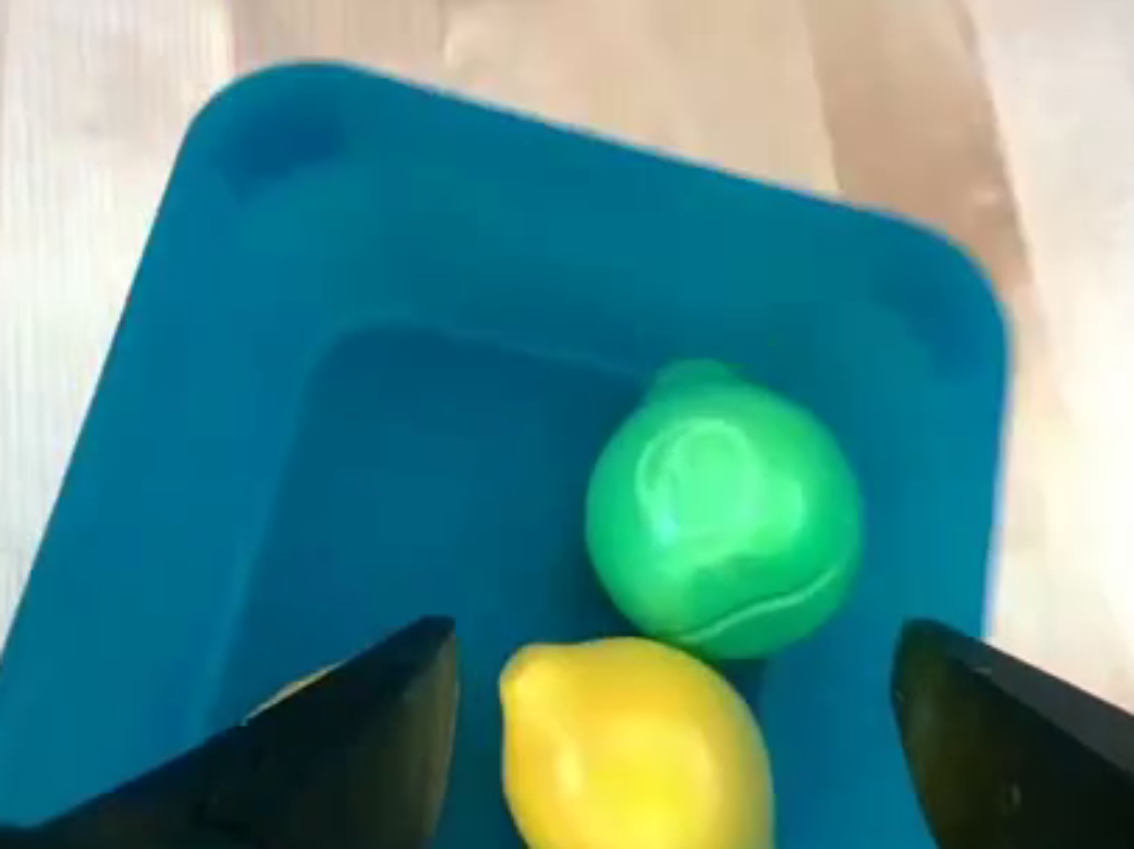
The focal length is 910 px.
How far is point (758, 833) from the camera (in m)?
0.146
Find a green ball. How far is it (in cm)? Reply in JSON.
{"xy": [722, 512], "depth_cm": 14.6}
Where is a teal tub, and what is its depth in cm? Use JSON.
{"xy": [202, 464], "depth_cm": 14.7}
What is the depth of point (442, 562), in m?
0.180
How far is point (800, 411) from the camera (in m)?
0.158
